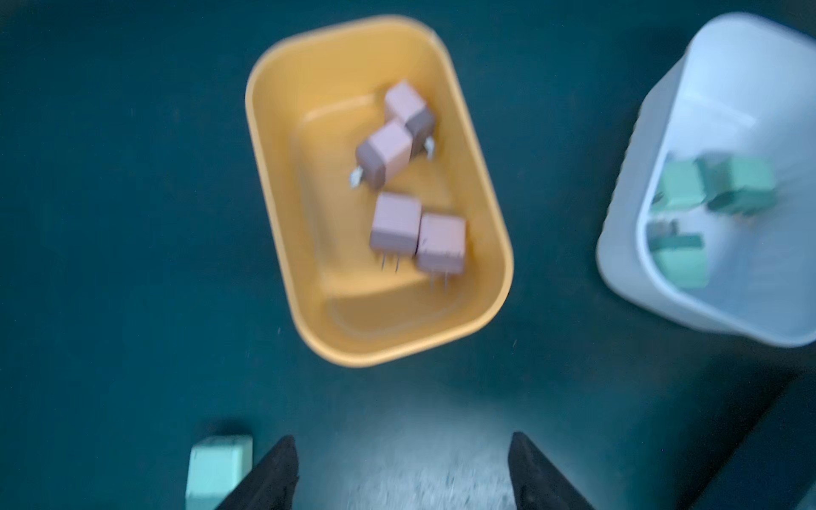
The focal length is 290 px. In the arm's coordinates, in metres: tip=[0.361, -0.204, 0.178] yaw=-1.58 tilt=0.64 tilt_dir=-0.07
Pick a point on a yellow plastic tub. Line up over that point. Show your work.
Yellow plastic tub: at (369, 315)
Where the gripper would land: (396, 360)
Gap right in the image ≈ -0.023 m
Gap up in the image ≈ 0.038 m
Image right, in the arm's axes = (cos(yaw), sin(yaw)) = (cos(-1.58), sin(-1.58)) = (-0.009, -1.000)
Image up, in the arm's axes = (-sin(yaw), cos(yaw)) = (1.000, -0.009)
Move = gap right · image right + gap up · image up = -0.023 · (-0.009, -1.000) + 0.038 · (1.000, -0.009) = (0.038, 0.023) m
Goal = tip + move = (0.361, -0.204) + (0.038, 0.023) = (0.399, -0.181) m
Length of the move = √(0.038² + 0.023²) = 0.044 m
Already lined up (within 0.02 m)? 0.044 ≥ 0.02, so no
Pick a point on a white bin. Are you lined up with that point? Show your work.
White bin: at (732, 100)
Where the gripper would land: (396, 360)
Gap right in the image ≈ 0.338 m
Gap up in the image ≈ 0.236 m
Image right, in the arm's axes = (cos(yaw), sin(yaw)) = (cos(-1.58), sin(-1.58)) = (-0.009, -1.000)
Image up, in the arm's axes = (-sin(yaw), cos(yaw)) = (1.000, -0.009)
Move = gap right · image right + gap up · image up = 0.338 · (-0.009, -1.000) + 0.236 · (1.000, -0.009) = (0.233, -0.340) m
Goal = tip + move = (0.361, -0.204) + (0.233, -0.340) = (0.594, -0.544) m
Length of the move = √(0.233² + (-0.340)²) = 0.412 m
Lined up (within 0.02 m)? 0.412 ≥ 0.02, so no
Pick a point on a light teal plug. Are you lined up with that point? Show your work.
Light teal plug: at (681, 192)
Where the gripper would land: (396, 360)
Gap right in the image ≈ 0.261 m
Gap up in the image ≈ 0.139 m
Image right, in the arm's axes = (cos(yaw), sin(yaw)) = (cos(-1.58), sin(-1.58)) = (-0.009, -1.000)
Image up, in the arm's axes = (-sin(yaw), cos(yaw)) = (1.000, -0.009)
Move = gap right · image right + gap up · image up = 0.261 · (-0.009, -1.000) + 0.139 · (1.000, -0.009) = (0.137, -0.262) m
Goal = tip + move = (0.361, -0.204) + (0.137, -0.262) = (0.498, -0.466) m
Length of the move = √(0.137² + (-0.262)²) = 0.296 m
Lined up (within 0.02 m)? 0.296 ≥ 0.02, so no
